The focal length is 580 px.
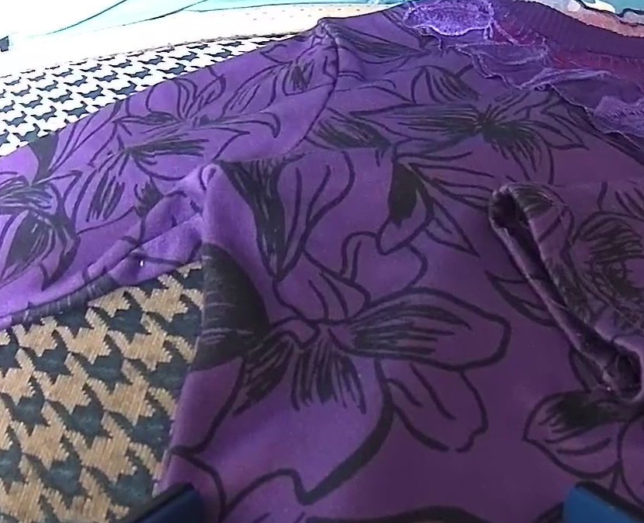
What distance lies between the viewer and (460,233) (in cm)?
20.8

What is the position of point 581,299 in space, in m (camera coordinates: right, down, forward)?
(0.088, 0.011, 0.184)

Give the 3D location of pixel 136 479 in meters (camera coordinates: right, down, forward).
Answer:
(-0.058, 0.064, 0.161)

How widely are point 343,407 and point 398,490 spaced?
0.097 feet

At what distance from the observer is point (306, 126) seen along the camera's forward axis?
265mm

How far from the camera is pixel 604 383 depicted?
0.541 ft

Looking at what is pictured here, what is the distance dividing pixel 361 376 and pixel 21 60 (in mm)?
419

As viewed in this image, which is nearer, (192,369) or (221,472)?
(221,472)

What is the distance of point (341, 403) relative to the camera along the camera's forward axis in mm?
158

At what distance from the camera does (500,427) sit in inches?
6.09

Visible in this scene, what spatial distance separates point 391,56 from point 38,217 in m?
0.209

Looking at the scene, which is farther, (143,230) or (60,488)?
(143,230)

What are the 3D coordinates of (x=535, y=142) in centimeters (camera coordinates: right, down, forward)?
(9.4, -5.6, 24.5)

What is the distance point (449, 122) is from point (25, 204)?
19.6 cm

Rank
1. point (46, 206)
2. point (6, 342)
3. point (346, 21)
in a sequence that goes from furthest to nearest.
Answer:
point (346, 21) > point (46, 206) > point (6, 342)

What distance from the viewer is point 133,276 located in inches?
8.60

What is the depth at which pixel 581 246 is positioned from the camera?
20.0 cm

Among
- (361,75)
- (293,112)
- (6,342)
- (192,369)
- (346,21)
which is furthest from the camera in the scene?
(346,21)

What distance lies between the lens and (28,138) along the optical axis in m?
0.318

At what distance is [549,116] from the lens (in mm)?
261

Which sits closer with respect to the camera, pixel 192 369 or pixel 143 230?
pixel 192 369

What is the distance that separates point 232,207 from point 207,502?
0.107 meters

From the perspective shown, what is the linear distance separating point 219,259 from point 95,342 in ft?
0.191
